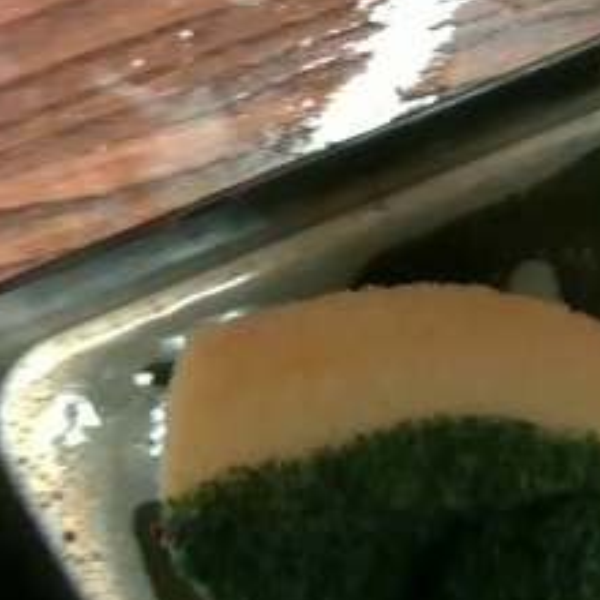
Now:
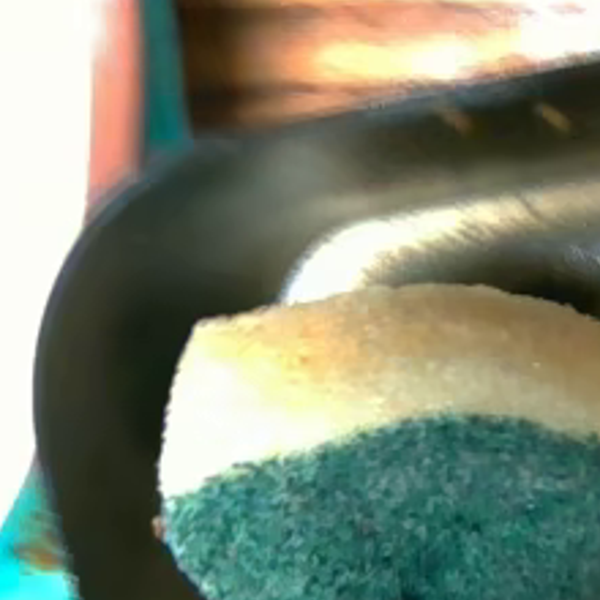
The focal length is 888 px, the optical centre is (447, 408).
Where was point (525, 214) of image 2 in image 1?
[103, 336]
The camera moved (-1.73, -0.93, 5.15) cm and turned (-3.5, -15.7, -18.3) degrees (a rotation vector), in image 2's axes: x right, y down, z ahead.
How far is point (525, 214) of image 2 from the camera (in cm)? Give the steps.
Match in image 1: (103, 336)
Lens distortion: small
With the camera's turn undone = (103, 336) rotated by (3.5, 15.7, 18.3) degrees = (402, 225)
Parallax in x = 402 - 525 = -123 px
Pixels from centre = 402 - 447 = -45 px
Depth = (focal length * move right - pixels from centre * move ahead) / parallax = (888 * (-1.73) - (-45) * 5.15) / (-123) = (-1536.24 - (-231.75)) / (-123) = -1304.49 / (-123) = 10.6 cm
